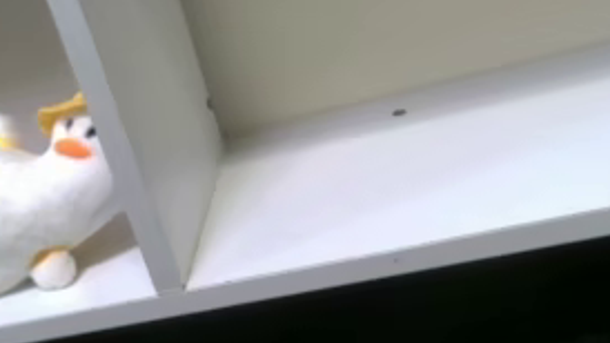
the spot at pixel (3, 228) depth from viewpoint - 13 inches
d(the spot at pixel (3, 228), the spot at pixel (355, 123)) - 9 inches
the spot at pixel (355, 123) depth from viewpoint - 18 inches
the spot at pixel (303, 63) z-depth - 19 inches
